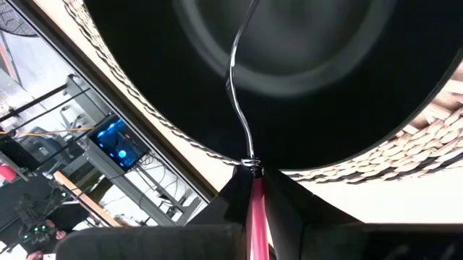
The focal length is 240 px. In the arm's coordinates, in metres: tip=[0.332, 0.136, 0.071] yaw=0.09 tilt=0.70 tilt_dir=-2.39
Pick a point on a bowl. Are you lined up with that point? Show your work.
Bowl: at (326, 72)
Where the gripper would land if lowered straight down: (289, 127)
Error right in the picture ≈ 0.007 m
Error up in the picture ≈ 0.024 m
Picture right, in the arm's axes = (cos(yaw), sin(yaw)) = (cos(0.09), sin(0.09)) = (0.996, 0.090)
Picture up, in the arm's axes = (-sin(yaw), cos(yaw)) = (-0.090, 0.996)
Move = error right × picture right + error up × picture up = 0.007 × (0.996, 0.090) + 0.024 × (-0.090, 0.996) = (0.005, 0.025) m
New position = tip + move = (0.332, 0.136) + (0.005, 0.025) = (0.337, 0.161) m
Distance to move = √(0.005² + 0.025²) = 0.025 m
Lined up (within 0.02 m)? 0.025 ≥ 0.02, so no
